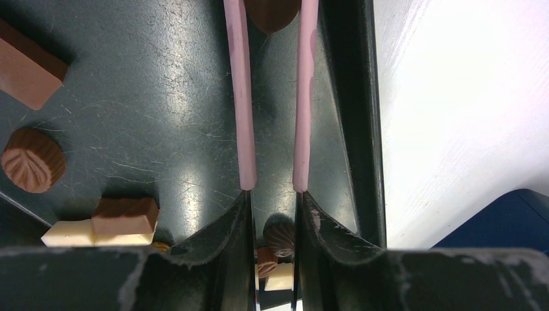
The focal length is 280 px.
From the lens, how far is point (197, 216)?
20.9 cm

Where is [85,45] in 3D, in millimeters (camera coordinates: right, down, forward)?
(-86, -49, 123)

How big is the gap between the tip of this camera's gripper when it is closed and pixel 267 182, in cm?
4.7

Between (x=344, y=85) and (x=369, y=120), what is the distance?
22 mm

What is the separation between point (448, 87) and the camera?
0.165 m

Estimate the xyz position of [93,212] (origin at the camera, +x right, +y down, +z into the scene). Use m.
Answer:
(-0.127, 0.038, 0.190)

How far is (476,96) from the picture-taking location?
0.173 metres

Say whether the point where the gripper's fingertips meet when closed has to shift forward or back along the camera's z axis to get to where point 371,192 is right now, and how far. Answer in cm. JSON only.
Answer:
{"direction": "forward", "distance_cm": 3.8}

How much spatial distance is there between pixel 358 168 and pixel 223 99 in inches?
3.84

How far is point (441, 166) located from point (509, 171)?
67 millimetres

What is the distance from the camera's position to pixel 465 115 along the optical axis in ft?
0.595

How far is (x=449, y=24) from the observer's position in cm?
14.0

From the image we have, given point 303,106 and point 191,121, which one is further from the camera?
point 191,121

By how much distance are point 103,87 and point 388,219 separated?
9.22 inches

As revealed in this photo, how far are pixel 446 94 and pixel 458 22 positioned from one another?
0.043 m

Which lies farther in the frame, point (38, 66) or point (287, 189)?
point (287, 189)

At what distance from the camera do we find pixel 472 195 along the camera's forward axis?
243 millimetres

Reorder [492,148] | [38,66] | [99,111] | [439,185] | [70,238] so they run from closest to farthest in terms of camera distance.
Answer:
[38,66], [99,111], [70,238], [492,148], [439,185]

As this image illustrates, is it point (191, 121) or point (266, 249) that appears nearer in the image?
point (191, 121)

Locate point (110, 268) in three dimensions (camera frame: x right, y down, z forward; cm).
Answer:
(-2.0, 1.3, 3.2)

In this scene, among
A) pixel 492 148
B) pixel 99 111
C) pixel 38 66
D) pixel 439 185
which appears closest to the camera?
pixel 38 66

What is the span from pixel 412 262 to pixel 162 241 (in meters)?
0.227

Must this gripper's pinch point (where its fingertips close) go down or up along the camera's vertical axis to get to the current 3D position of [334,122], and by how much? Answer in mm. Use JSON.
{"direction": "up", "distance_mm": 39}

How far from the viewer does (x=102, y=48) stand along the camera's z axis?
4.91 inches

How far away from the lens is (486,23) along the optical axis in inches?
5.60

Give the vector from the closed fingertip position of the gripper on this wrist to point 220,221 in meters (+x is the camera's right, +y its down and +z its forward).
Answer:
(-0.018, 0.004, -0.053)

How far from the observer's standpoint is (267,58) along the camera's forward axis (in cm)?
13.8
